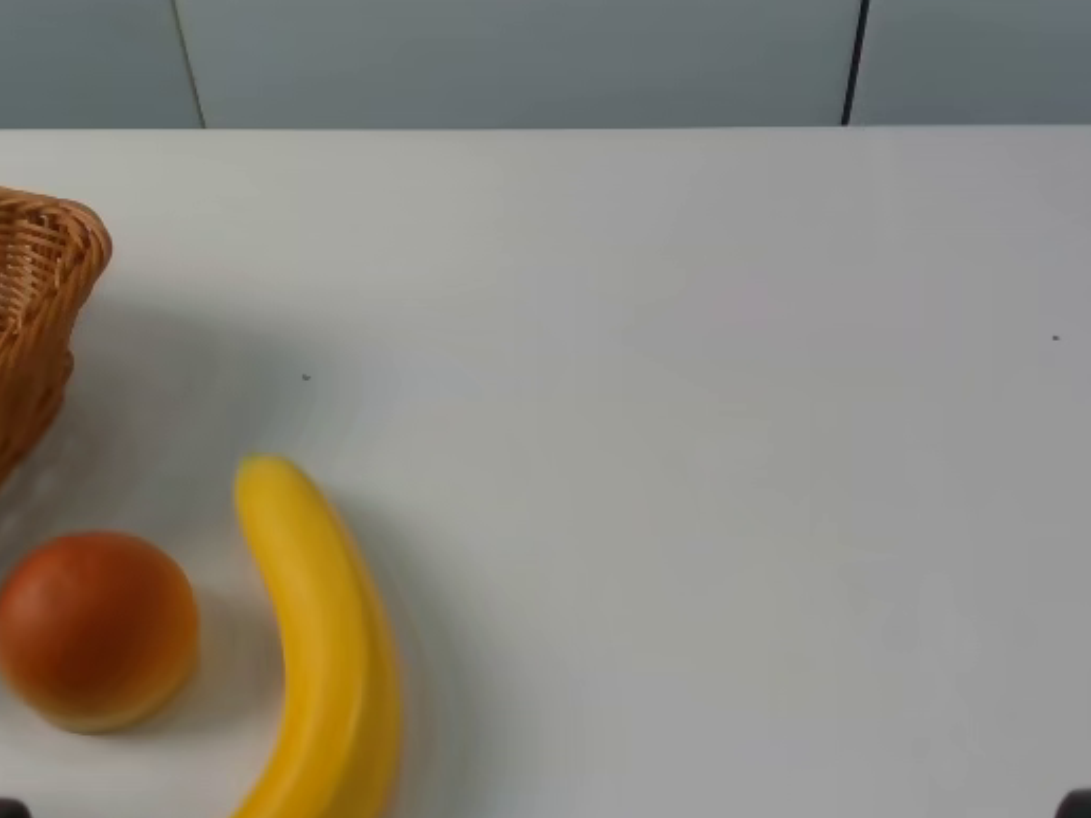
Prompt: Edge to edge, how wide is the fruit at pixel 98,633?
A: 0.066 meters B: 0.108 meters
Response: A: 0.066 meters

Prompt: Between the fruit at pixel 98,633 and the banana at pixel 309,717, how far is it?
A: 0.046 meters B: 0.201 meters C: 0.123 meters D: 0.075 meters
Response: D: 0.075 meters

